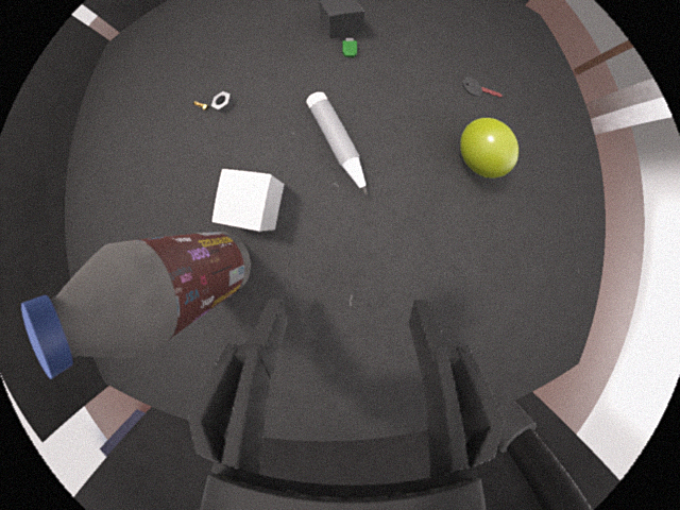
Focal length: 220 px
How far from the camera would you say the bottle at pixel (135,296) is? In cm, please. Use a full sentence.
Looking through the camera, the bottle at pixel (135,296) is about 6.5 centimeters away.
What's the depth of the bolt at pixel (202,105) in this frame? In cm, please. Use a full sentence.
The bolt at pixel (202,105) lies at roughly 16.9 centimeters from the camera.
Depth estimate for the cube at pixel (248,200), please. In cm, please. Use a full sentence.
The z-distance from the camera to the cube at pixel (248,200) is 14.9 centimeters.
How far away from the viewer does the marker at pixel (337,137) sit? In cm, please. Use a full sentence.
As far as I can tell, the marker at pixel (337,137) is 16.6 centimeters from the camera.
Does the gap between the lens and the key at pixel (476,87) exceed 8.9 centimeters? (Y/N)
Y
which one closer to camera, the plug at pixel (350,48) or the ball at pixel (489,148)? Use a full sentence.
Of the two, the plug at pixel (350,48) and the ball at pixel (489,148), the one nearest the camera is the ball.
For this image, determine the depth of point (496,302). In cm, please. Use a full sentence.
Point (496,302) is at a depth of 20.5 centimeters.
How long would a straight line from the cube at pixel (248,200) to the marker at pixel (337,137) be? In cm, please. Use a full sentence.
Taking depth into account, the cube at pixel (248,200) and the marker at pixel (337,137) are 8.7 centimeters apart.
